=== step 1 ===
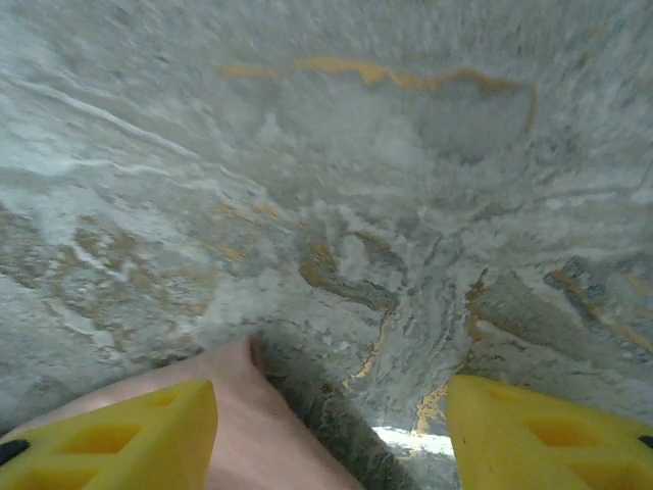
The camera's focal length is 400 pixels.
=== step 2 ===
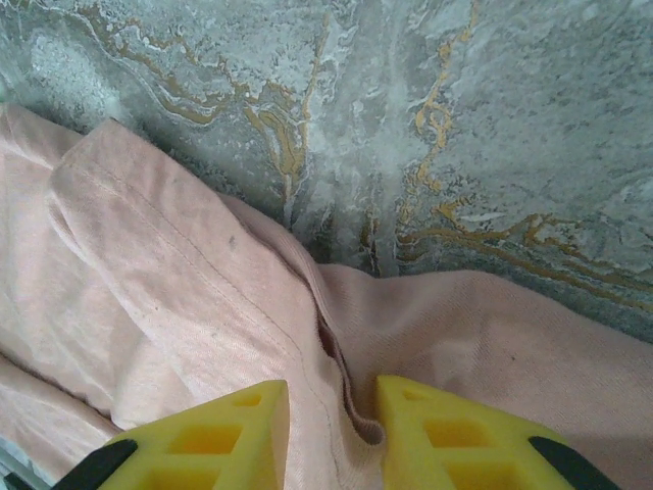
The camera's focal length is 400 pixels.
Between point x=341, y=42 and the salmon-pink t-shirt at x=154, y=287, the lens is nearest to point x=341, y=42.
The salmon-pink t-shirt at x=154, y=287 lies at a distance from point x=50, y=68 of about 5.0 in.
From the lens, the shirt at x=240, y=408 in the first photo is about 4.2 in away.
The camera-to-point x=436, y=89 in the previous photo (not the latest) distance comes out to 3.1 in.
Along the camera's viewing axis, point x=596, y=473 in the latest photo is 2.2 in out.
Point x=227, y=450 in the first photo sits 4.4 in from the camera.
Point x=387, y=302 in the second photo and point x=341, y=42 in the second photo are 2.9 in apart.
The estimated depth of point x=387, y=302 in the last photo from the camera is 4.5 in.
